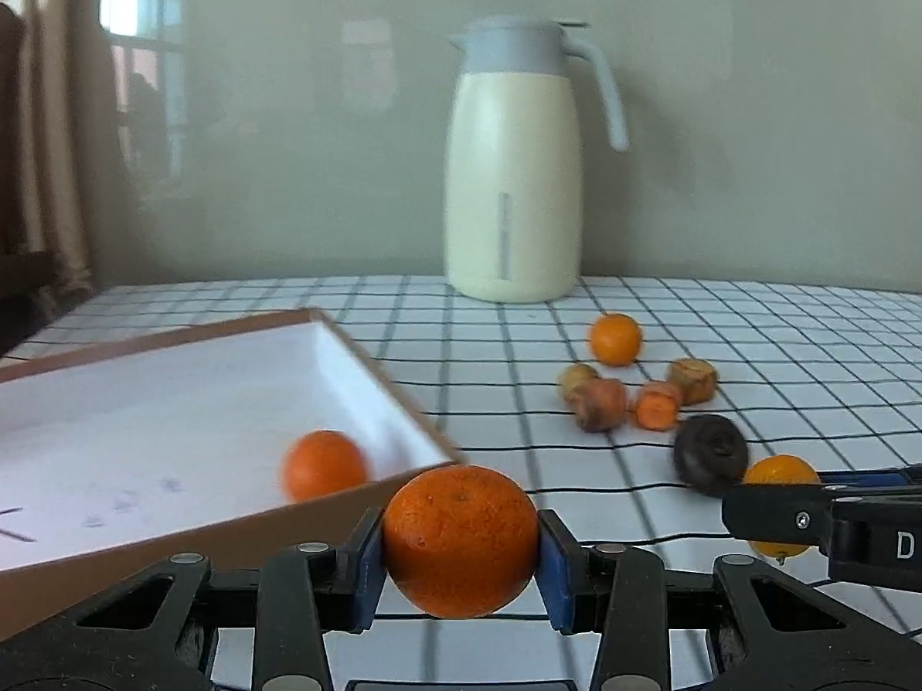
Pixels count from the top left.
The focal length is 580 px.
If someone said the dark orange mandarin at x=460, y=525 is nearer the camera than the cream thermos jug, would they be right or wrong?

Right

If this photo were rotated 180 degrees, which would then sit nearer the bottom edge, the cream thermos jug or the dark orange mandarin at x=460, y=525?

The cream thermos jug

If a grasp were aimed at the exact centre of this view, on which side of the cardboard box at x=5, y=493 would the gripper close, right or left?

Right

Relative to the cardboard box at x=5, y=493, is steering to the right a move toward or away from it?

Away from

